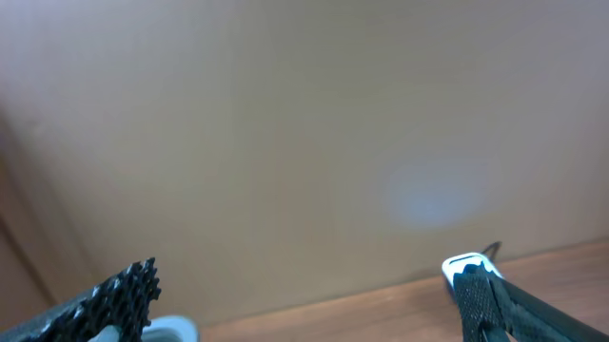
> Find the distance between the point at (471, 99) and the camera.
Roughly 609 mm.
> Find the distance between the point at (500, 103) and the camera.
Roughly 613 mm.
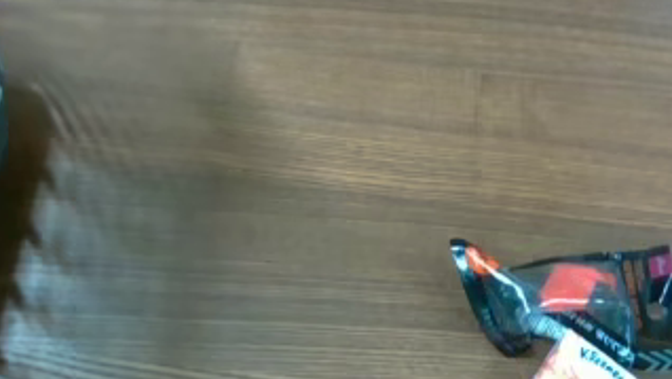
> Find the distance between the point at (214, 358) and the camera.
Roughly 372 mm.
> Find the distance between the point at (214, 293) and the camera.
Roughly 390 mm.
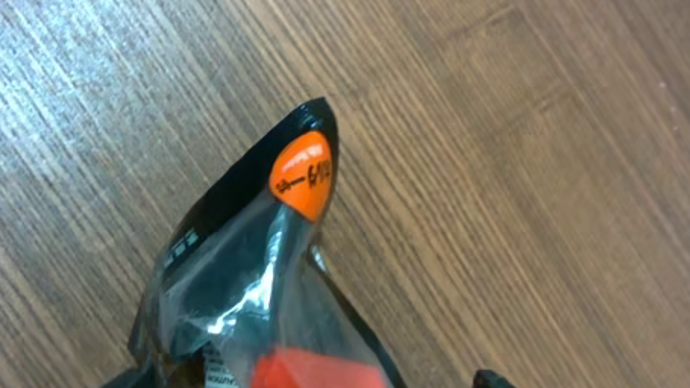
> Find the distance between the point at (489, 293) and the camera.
Roughly 158 mm.
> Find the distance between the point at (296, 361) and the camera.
Roughly 92 mm.
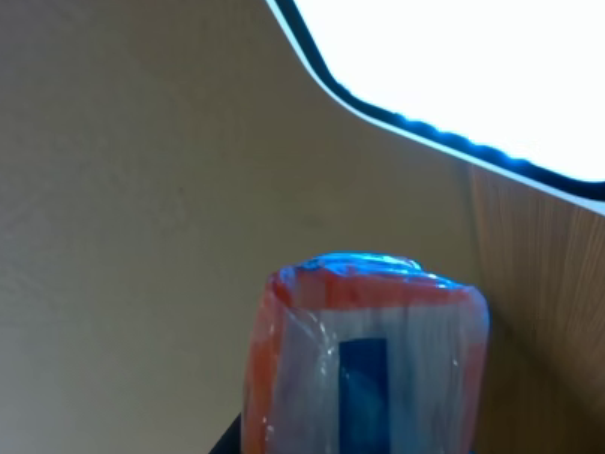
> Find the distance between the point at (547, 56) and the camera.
Roughly 74 mm.
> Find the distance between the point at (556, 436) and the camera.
Roughly 715 mm.
